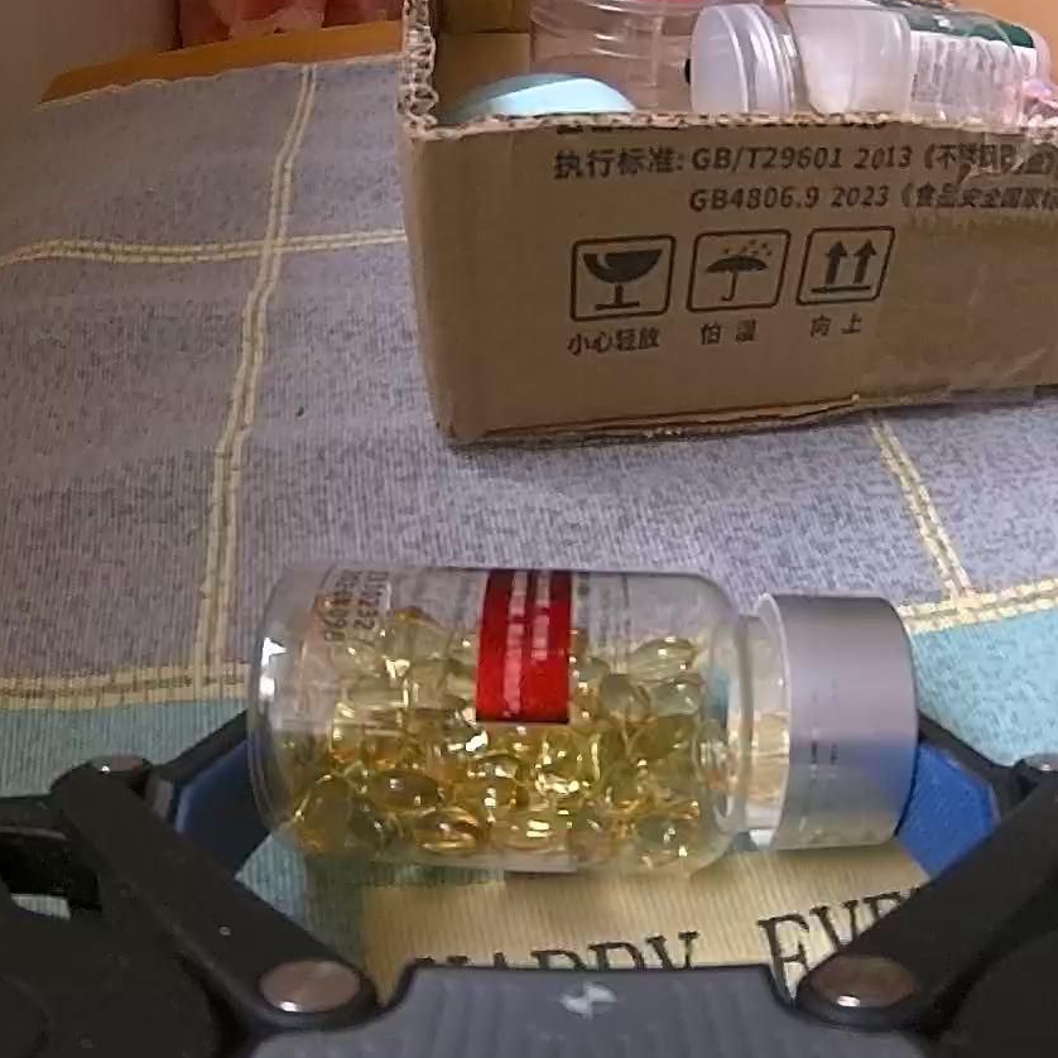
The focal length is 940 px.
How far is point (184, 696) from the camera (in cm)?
16.1
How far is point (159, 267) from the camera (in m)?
0.254
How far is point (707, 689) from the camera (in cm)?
11.9
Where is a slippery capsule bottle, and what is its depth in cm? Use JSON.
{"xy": [522, 730], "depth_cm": 11.5}
